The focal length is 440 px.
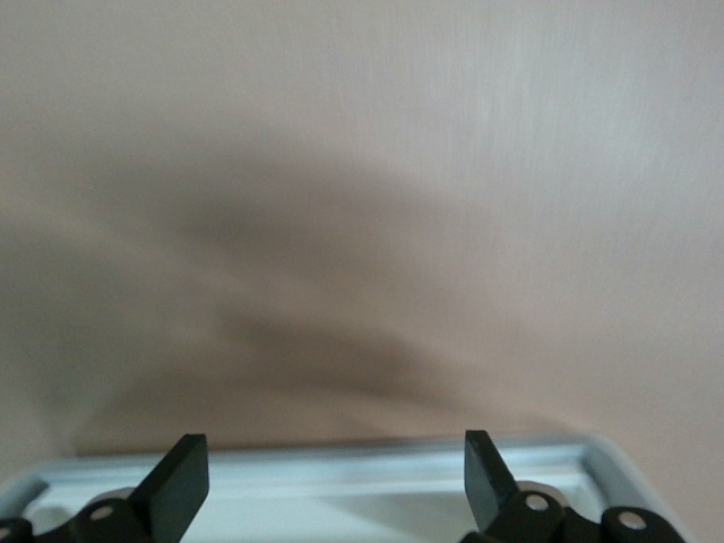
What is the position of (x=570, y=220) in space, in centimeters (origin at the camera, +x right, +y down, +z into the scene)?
(8.3, -2.3, 17.8)

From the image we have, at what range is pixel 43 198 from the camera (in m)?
0.188

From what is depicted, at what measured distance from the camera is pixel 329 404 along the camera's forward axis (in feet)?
0.688

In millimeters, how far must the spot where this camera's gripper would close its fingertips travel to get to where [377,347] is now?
49

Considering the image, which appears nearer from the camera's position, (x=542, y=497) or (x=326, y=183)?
(x=542, y=497)

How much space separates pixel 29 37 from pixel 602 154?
227mm

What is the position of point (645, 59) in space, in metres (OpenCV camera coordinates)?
(0.103, -0.080, 0.160)

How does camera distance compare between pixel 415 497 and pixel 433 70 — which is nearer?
pixel 433 70

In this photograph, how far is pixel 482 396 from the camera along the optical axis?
20.3 cm

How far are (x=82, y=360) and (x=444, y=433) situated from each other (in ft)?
0.587

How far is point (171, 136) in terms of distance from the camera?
0.582 ft

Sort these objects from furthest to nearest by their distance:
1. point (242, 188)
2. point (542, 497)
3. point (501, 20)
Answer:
point (242, 188) > point (501, 20) > point (542, 497)

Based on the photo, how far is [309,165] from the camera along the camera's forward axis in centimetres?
17.7

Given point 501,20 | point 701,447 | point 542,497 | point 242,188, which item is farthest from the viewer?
point 701,447

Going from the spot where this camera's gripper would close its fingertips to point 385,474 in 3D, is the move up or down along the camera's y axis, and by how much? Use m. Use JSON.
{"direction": "down", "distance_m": 0.026}

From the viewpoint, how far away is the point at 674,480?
210 mm

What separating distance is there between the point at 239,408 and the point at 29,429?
11.4 cm

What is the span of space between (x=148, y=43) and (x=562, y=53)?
15.7 cm

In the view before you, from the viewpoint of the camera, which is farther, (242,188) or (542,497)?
(242,188)

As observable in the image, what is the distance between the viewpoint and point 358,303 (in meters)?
0.194

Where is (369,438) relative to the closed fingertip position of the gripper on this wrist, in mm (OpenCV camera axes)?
(12, 17, 49)

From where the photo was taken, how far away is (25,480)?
0.686 feet

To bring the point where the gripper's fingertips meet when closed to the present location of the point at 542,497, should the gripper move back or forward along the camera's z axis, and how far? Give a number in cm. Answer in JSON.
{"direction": "back", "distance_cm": 6.0}

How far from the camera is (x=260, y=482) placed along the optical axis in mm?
198

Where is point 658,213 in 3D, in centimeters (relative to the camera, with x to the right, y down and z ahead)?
(11.8, -2.5, 17.5)

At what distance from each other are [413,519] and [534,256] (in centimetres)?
12.7

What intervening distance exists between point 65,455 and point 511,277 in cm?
24.3
